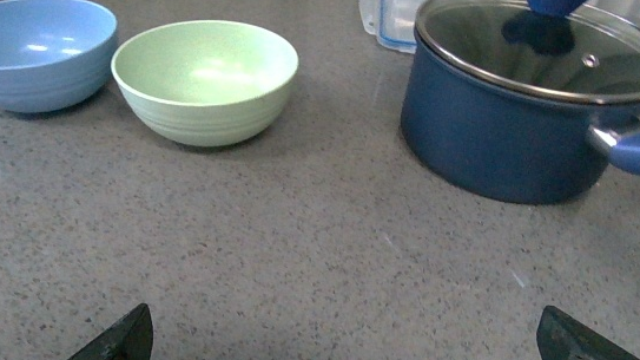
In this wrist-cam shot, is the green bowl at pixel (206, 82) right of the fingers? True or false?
False
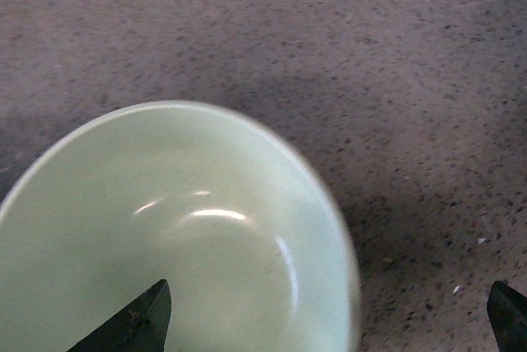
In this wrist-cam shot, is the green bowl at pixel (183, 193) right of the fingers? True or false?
False
